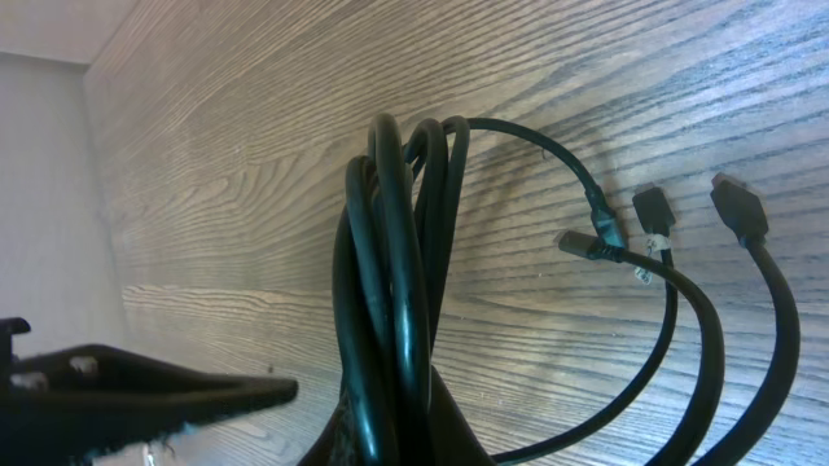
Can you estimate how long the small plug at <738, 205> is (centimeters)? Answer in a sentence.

I'd put the small plug at <738, 205> at 3.0 centimetres.

